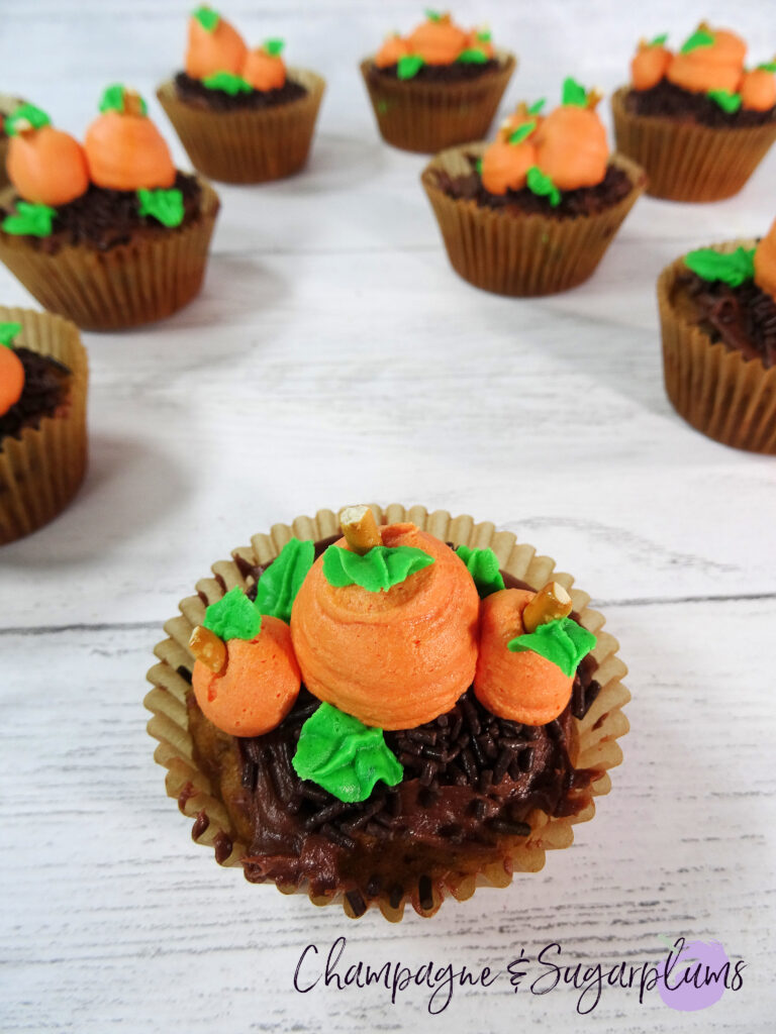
### In this image, is the orange frosting pumpkin at 390,637 narrower than 0.04m? Answer yes or no.
yes

### Grasp planning: width of the cupcake at 386,708?
0.07m

